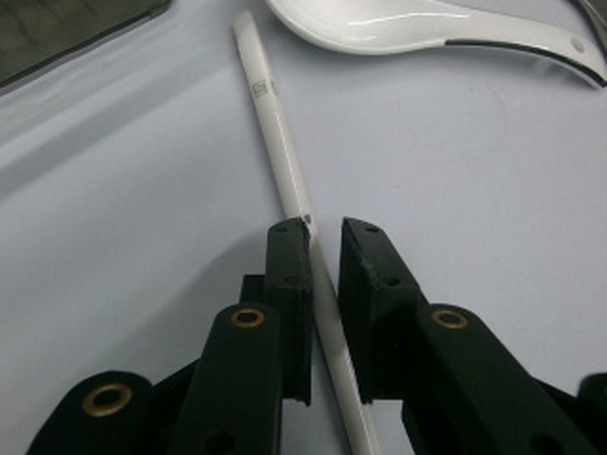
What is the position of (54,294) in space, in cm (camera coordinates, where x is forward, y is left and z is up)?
(10.3, 6.4, -1.7)

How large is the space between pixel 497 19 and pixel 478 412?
0.466 ft

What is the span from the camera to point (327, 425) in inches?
4.04

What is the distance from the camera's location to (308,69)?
0.141 m

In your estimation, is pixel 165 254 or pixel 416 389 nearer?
pixel 416 389

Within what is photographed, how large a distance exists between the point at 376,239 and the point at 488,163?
0.071 metres

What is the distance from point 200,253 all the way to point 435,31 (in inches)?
4.27

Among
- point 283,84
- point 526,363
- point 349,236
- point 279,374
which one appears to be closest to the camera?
point 279,374

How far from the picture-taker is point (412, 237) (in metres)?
0.125

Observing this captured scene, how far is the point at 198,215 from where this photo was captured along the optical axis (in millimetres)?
117

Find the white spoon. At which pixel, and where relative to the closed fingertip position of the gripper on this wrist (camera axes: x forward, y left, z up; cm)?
(416, 33), offset (2.7, -3.3, 7.4)

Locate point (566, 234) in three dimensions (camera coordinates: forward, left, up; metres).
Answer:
(0.133, -0.083, -0.002)

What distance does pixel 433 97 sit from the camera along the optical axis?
145 millimetres

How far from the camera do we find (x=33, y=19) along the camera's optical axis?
0.111 meters

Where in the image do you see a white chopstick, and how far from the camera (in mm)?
(277, 143), 127 mm

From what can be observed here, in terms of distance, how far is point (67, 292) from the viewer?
0.104 m

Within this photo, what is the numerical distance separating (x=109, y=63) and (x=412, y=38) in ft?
0.331

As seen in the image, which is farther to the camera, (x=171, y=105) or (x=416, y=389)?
(x=171, y=105)

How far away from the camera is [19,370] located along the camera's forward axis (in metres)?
0.096
